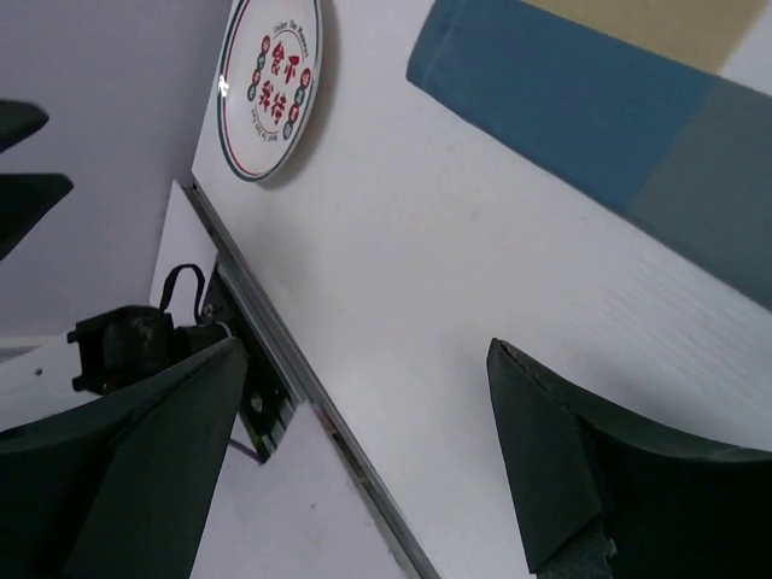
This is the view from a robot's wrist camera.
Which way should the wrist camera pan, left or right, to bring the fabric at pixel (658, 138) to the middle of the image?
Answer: Right
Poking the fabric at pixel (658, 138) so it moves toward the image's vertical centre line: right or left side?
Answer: Right
